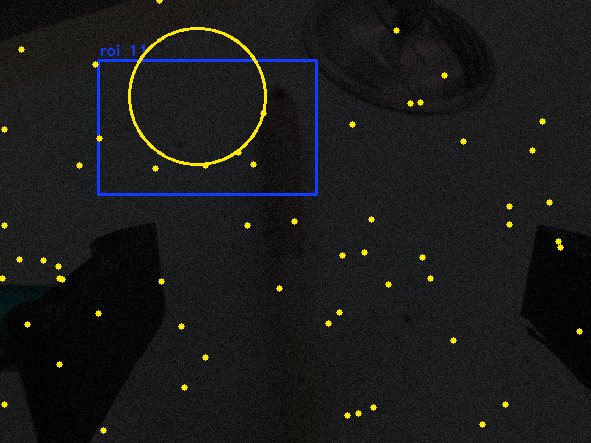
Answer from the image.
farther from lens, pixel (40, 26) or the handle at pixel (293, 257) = pixel (40, 26)
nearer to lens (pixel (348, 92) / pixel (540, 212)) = pixel (540, 212)
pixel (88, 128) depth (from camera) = 9 inches
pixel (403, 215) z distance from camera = 9 inches
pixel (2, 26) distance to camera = 47 inches
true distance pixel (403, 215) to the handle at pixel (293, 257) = 3 inches
